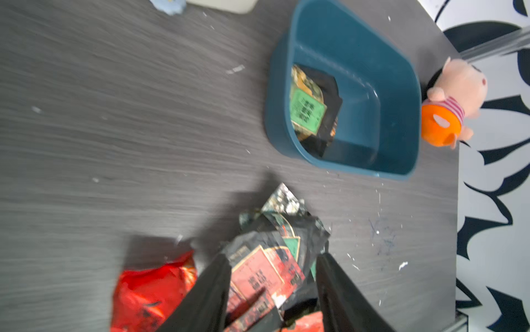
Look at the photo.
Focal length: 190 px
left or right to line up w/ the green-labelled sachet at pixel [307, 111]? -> My answer: right.
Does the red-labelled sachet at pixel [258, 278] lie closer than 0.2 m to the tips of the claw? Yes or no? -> Yes.
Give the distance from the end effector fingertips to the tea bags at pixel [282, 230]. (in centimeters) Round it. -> About 10 cm from the tea bags at pixel [282, 230].
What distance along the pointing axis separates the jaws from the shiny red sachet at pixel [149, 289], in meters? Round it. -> Roughly 0.02 m ahead of the tips.
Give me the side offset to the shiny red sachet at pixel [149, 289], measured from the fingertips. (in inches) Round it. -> My estimate is 3 in left.
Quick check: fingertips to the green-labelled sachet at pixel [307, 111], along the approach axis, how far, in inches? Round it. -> That'd be 6 in.
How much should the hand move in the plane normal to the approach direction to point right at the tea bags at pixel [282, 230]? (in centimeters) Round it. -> To center the tea bags at pixel [282, 230] on the tool axis, the gripper moves 1 cm right and 6 cm down.
